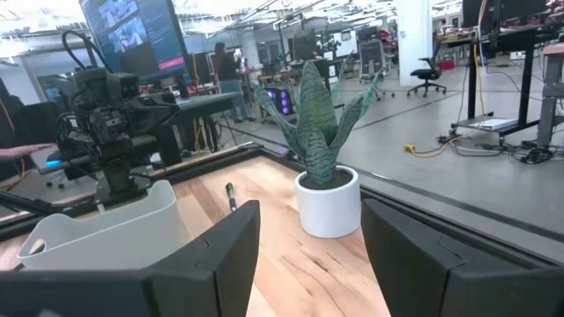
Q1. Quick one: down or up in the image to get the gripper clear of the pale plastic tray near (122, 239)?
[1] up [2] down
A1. 1

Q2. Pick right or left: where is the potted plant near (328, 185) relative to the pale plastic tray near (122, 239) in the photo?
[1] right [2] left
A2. 1

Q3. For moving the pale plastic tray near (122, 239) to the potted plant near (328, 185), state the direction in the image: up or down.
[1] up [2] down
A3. 1

